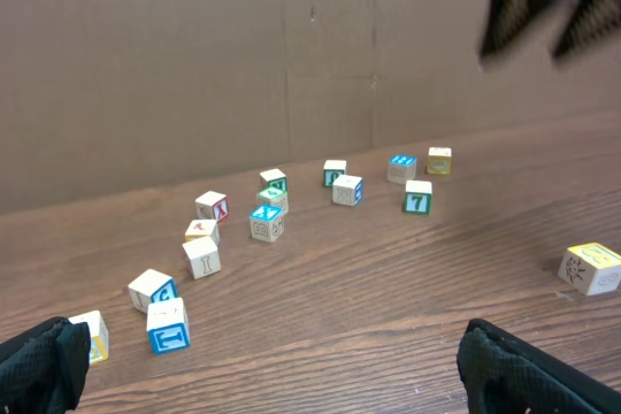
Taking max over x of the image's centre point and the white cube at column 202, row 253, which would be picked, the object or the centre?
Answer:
the centre
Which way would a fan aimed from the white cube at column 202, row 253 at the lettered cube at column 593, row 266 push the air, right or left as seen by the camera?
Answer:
right
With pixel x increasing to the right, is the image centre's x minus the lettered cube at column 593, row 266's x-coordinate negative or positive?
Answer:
negative
